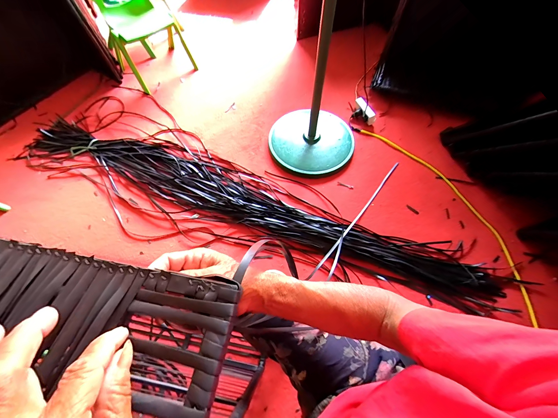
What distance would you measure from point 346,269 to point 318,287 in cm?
58.3

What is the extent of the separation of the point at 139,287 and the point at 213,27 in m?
1.95

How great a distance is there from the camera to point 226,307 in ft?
0.61

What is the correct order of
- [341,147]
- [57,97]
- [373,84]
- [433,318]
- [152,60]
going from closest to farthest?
1. [433,318]
2. [341,147]
3. [373,84]
4. [57,97]
5. [152,60]

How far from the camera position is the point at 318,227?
88.6 cm

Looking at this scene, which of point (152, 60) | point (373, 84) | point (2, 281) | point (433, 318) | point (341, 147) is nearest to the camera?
point (2, 281)

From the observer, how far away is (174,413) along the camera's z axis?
0.16 m

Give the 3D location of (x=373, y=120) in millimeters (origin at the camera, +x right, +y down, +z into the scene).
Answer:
(437, -408, 1089)

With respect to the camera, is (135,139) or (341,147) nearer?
(341,147)

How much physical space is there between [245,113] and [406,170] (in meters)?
0.81

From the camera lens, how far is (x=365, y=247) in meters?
0.86

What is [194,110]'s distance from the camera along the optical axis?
48.51 inches

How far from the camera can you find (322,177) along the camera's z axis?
3.306 ft

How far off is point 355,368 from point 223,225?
0.68 meters

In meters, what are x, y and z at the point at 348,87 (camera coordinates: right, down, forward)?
(0.338, -0.590, 1.147)

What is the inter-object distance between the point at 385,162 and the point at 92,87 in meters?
1.60

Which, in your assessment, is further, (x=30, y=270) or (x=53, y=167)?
(x=53, y=167)

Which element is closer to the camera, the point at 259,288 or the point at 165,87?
the point at 259,288

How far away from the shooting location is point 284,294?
0.914 ft

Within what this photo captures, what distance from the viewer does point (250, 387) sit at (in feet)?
1.46

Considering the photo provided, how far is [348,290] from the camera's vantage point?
1.039 feet

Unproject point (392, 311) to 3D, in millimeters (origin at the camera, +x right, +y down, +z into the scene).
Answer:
(145, 132, 303)

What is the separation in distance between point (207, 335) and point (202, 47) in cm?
175.7
